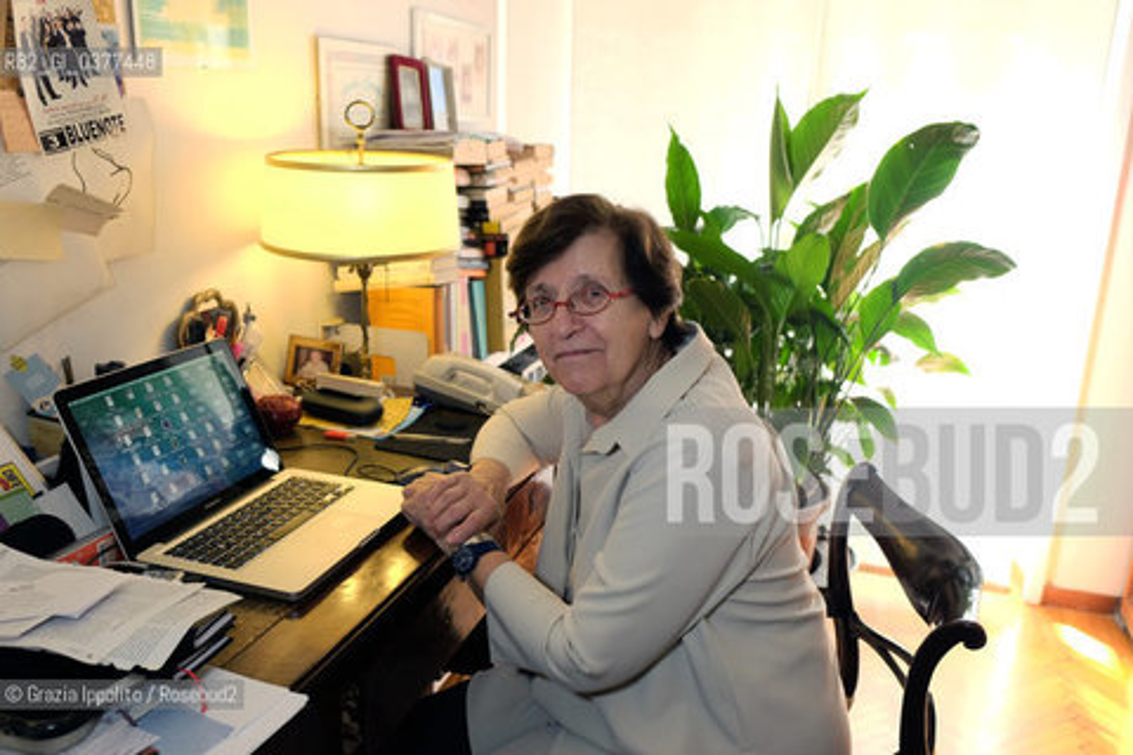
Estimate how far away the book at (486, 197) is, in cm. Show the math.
Edges: (457, 200), (509, 197)
Physical size ≈ 14.5 cm
Apparent size = √((509 - 457)² + (200 - 197)²) = 52 px
Focal length ≈ 820 px
Depth = focal length · physical size / apparent size = 820 · 14.5 / 52 = 228.7 cm
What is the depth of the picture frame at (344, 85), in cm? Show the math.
Edges: (346, 37), (346, 146)
Physical size ≈ 27.6 cm
Apparent size = 146 - 37 = 109 px
Depth = focal length · physical size / apparent size = 820 · 27.6 / 109 = 207.6 cm
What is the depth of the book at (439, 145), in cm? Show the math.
Edges: (369, 146), (509, 151)
Physical size ≈ 35.7 cm
Apparent size = √((509 - 369)² + (151 - 146)²) = 140 px
Depth = focal length · physical size / apparent size = 820 · 35.7 / 140 = 209.1 cm
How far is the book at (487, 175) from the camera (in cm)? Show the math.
Edges: (455, 176), (513, 176)
Physical size ≈ 16.1 cm
Apparent size = 513 - 455 = 58 px
Depth = focal length · physical size / apparent size = 820 · 16.1 / 58 = 227.6 cm
